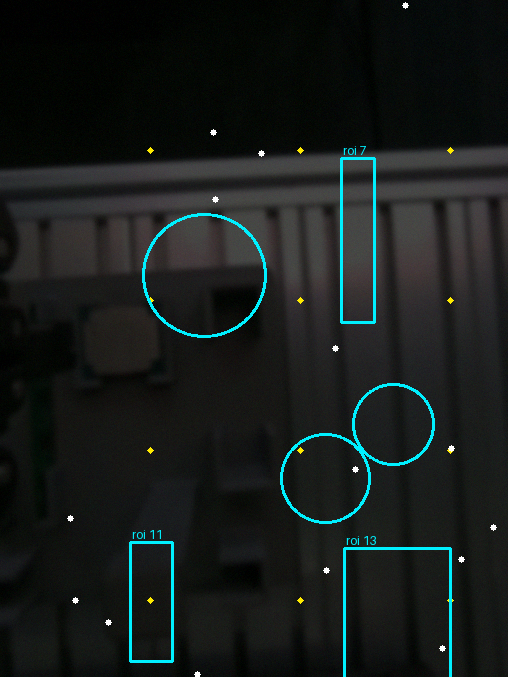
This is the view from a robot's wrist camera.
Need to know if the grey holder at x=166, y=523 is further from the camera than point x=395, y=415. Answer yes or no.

No.

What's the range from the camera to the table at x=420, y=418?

34.5 centimetres.

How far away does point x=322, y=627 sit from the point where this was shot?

34.3 centimetres.

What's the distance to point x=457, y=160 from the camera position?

34.6 centimetres.

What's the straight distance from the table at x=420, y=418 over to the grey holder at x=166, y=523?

18.8 centimetres.

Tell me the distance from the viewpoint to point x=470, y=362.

34.7 centimetres.

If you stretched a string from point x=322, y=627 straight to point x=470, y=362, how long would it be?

21.1 centimetres.

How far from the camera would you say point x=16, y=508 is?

32.4 centimetres.

